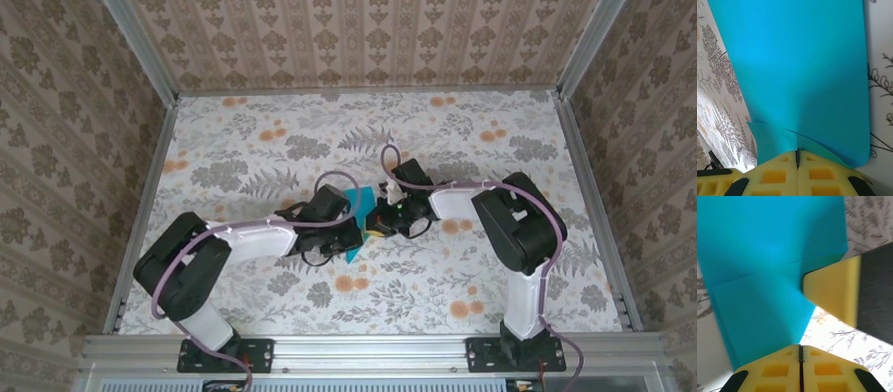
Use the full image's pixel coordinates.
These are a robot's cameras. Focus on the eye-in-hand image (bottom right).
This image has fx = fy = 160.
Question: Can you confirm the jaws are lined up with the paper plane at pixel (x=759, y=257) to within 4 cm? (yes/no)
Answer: No.

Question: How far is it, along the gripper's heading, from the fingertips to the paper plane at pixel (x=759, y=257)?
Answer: 1.9 cm.

